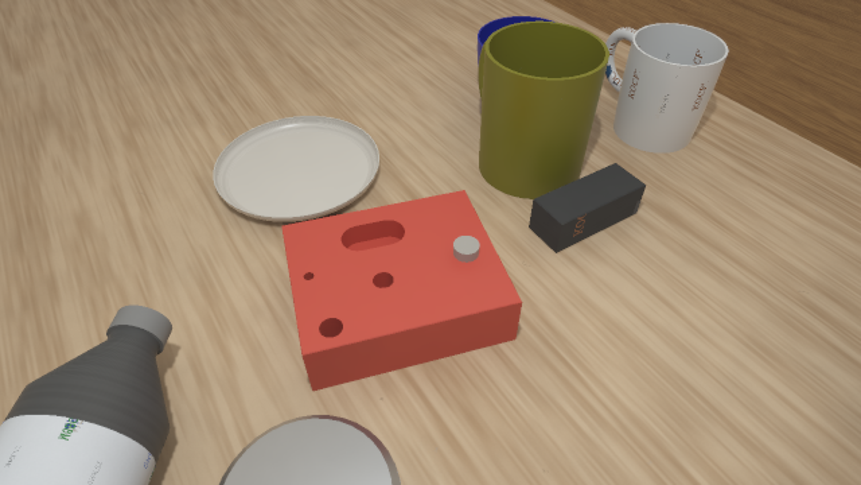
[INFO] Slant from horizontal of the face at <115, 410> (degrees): 43
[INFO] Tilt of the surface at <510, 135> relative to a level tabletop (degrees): 89
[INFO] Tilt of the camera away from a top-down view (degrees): 44
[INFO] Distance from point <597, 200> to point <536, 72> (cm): 12.5
